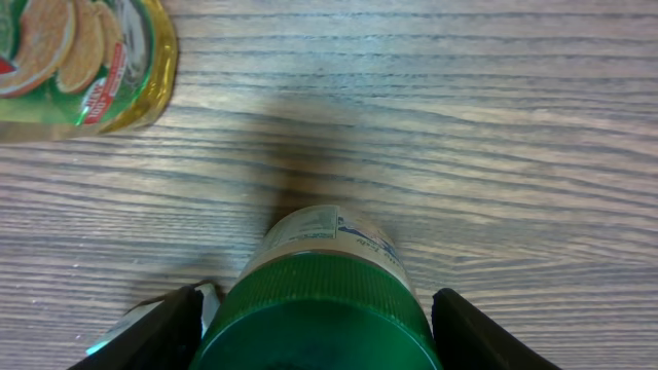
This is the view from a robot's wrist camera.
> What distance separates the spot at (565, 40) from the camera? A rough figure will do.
149 millimetres
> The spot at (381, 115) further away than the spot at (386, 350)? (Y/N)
Y
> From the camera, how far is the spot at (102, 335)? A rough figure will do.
153 millimetres
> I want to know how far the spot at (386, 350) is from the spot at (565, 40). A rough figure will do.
159 millimetres
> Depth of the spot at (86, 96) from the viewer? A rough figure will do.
97 millimetres
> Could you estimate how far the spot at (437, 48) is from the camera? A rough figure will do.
147 millimetres
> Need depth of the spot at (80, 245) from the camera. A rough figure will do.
156 millimetres
